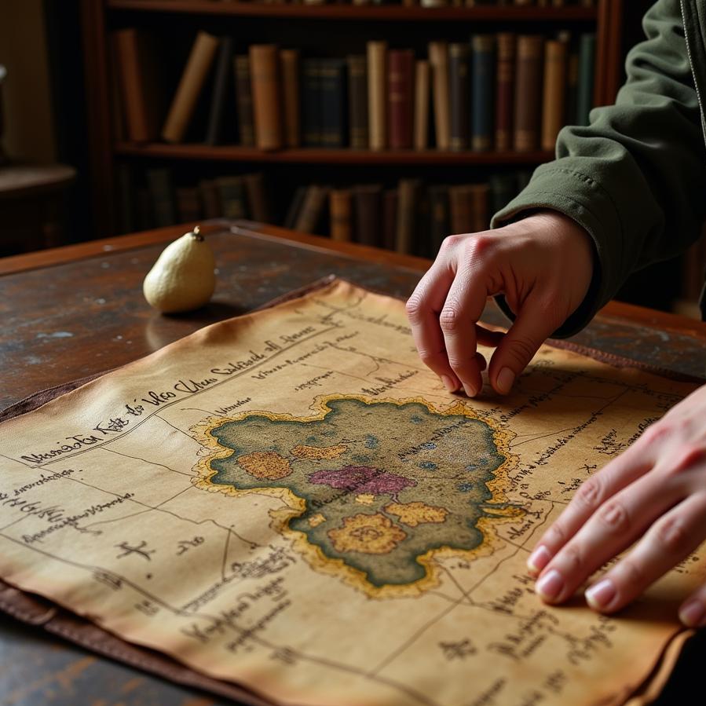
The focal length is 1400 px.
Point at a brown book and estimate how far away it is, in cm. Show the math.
Pixel: (505, 93)
Edge pixels: (503, 151), (506, 33)
Span in pixels = √((506 − 503)² + (151 − 33)²) = 118 px
True span ≈ 22.2 cm
Distance = focal length × true span / span in pixels = 1400 × 22.2 / 118 = 263.4 cm
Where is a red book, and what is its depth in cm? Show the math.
Pixel: (400, 99)
Edge pixels: (400, 50), (400, 149)
Span in pixels = 149 − 50 = 99 px
True span ≈ 19.0 cm
Distance = focal length × true span / span in pixels = 1400 × 19.0 / 99 = 268.7 cm
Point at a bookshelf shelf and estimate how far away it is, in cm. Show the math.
Pixel: (320, 155)
Edge pixels: (114, 148), (548, 159)
Span in pixels = √((548 − 114)² + (159 − 148)²) = 434 px
True span ≈ 83.4 cm
Distance = focal length × true span / span in pixels = 1400 × 83.4 / 434 = 269.0 cm
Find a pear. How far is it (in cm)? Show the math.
Pixel: (181, 275)
Edge pixels: (159, 310), (203, 239)
Span in pixels = √((203 − 159)² + (310 − 239)²) = 84 px
True span ≈ 9.9 cm
Distance = focal length × true span / span in pixels = 1400 × 9.9 / 84 = 165.0 cm
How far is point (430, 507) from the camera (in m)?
1.378
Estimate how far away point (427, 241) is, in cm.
280.7
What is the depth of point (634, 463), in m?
1.320
